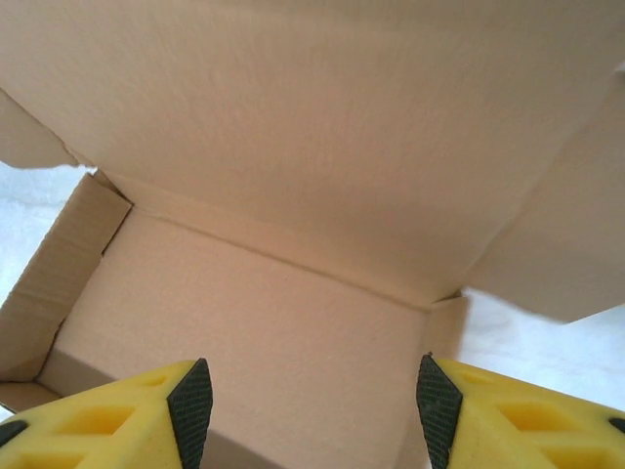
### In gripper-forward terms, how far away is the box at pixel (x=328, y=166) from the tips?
Approximately 8.6 centimetres

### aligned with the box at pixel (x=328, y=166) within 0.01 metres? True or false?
False

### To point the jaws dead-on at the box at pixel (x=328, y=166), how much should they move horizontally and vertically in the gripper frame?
Right 0.7 centimetres; up 2.8 centimetres

